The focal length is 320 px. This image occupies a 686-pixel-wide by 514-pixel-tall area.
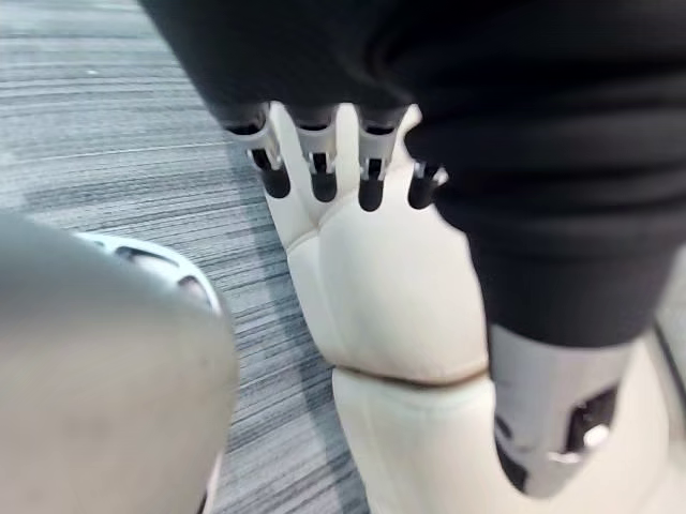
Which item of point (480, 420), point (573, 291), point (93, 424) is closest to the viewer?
point (573, 291)

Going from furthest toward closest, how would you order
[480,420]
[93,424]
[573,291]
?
1. [480,420]
2. [93,424]
3. [573,291]

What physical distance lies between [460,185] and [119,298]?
16.3 centimetres

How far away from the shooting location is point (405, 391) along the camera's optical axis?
34.2 centimetres

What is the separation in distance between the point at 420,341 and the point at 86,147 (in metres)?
0.59

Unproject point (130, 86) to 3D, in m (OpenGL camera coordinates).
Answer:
(-0.377, 0.309, -0.552)

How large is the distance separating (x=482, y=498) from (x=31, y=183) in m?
0.71

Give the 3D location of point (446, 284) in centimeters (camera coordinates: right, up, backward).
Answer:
(8.5, -1.5, -29.1)

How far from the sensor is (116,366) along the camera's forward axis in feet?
0.46

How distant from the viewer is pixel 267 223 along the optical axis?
2.020ft

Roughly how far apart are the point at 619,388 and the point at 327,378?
592 millimetres

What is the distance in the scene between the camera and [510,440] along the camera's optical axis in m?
0.07

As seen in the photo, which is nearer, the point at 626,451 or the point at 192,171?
the point at 626,451

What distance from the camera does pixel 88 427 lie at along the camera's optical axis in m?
0.13

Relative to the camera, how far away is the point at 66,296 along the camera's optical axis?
0.441 ft

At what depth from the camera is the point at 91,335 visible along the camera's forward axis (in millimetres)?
136

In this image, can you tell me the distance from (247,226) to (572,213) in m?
0.60

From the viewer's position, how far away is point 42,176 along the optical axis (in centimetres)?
48.8

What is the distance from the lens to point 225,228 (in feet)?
1.92

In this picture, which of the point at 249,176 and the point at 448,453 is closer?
the point at 448,453

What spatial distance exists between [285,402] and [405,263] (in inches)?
16.01

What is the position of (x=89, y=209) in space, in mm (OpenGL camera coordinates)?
(-409, 90, -506)
